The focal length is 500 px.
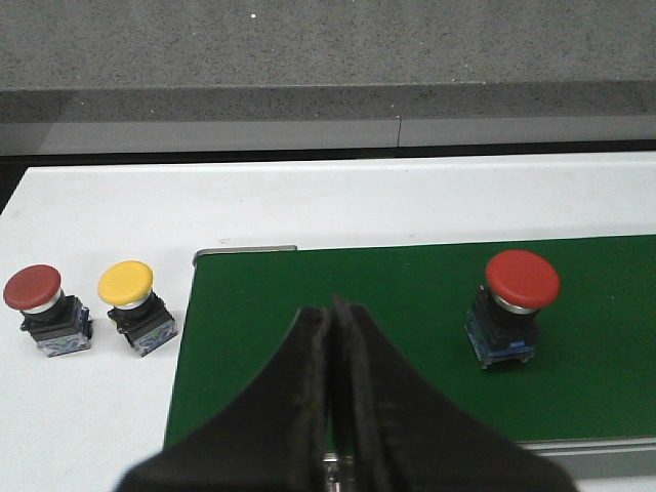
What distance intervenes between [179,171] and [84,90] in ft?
0.392

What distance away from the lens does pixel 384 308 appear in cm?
34.9

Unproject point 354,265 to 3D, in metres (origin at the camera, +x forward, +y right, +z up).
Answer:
(0.373, 0.019, -0.032)

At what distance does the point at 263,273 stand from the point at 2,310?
243mm

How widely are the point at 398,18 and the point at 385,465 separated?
589 mm

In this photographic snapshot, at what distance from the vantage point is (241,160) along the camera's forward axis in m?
0.568

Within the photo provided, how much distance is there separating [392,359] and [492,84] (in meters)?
0.458

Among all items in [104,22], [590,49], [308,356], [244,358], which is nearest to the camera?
[308,356]

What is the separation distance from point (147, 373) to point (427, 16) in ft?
1.570

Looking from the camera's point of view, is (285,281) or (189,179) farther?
(189,179)

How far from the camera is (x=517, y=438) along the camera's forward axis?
0.287m

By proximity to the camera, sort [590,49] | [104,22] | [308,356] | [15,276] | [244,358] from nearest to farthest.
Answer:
[308,356] < [244,358] < [15,276] < [590,49] < [104,22]

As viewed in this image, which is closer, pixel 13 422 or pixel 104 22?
pixel 13 422

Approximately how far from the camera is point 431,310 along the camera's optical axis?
0.346 m

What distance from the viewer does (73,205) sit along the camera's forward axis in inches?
20.41

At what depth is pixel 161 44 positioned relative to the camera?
547 mm

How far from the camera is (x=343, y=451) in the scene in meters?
0.098

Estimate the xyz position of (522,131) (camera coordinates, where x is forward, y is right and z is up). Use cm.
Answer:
(54.9, 21.0, 9.9)

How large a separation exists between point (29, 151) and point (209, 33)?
9.35 inches

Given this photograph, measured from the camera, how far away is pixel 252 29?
56.9 centimetres

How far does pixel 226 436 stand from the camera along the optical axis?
0.207 feet

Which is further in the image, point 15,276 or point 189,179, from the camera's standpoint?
point 189,179

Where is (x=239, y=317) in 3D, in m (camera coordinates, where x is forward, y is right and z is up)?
(0.346, -0.062, -0.065)
